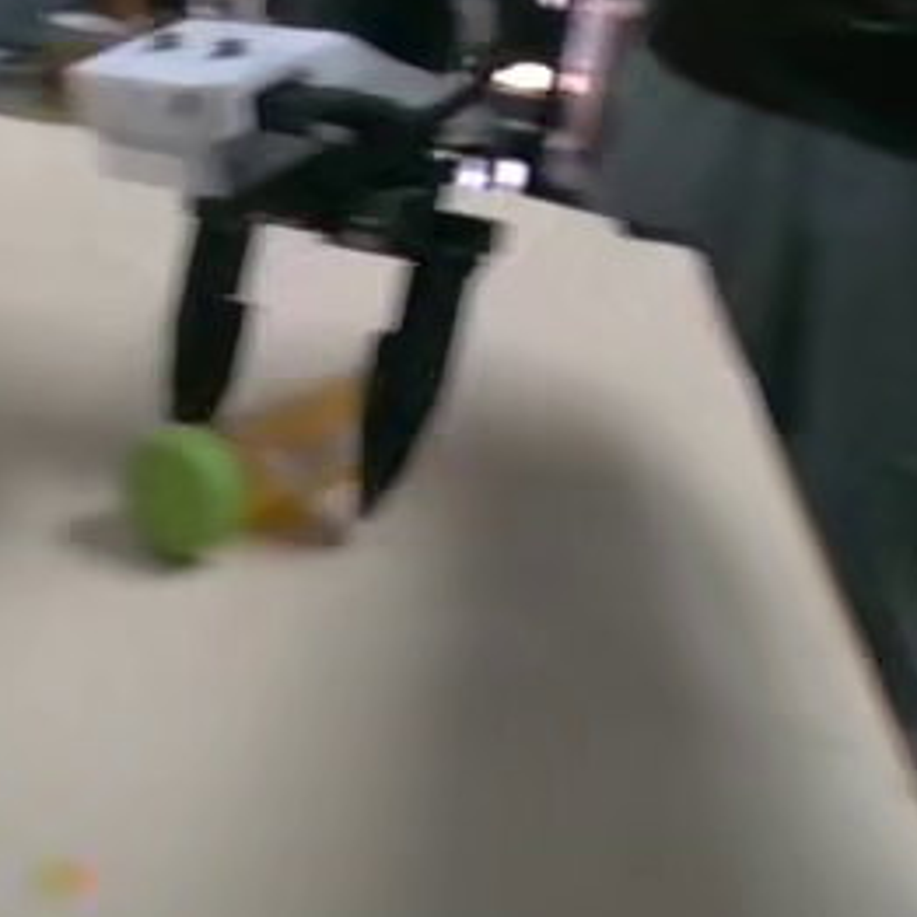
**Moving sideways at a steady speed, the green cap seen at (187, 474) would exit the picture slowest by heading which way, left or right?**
right

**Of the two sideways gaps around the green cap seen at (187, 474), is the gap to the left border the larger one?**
no

